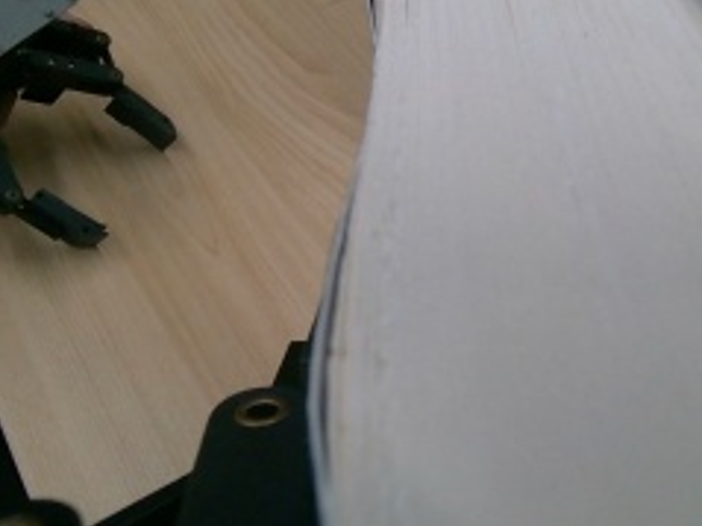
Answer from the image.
Taking depth into account, what's the distance between the surface at <271, 71> and the surface at <221, 386>?

232 mm

Depth estimate for the surface at <283, 124>, please.

423 mm

Compared with the surface at <177, 268>, is the surface at <271, 71> closer to the camera?

no

What is the depth value of the surface at <251, 168>?

402 mm

Camera distance of the surface at <107, 230>?

375 mm

How far is the surface at <74, 336> from where the picture was taken?

342 mm

How far is it from the surface at <283, 124> over to the surface at <251, 168>?

42 mm

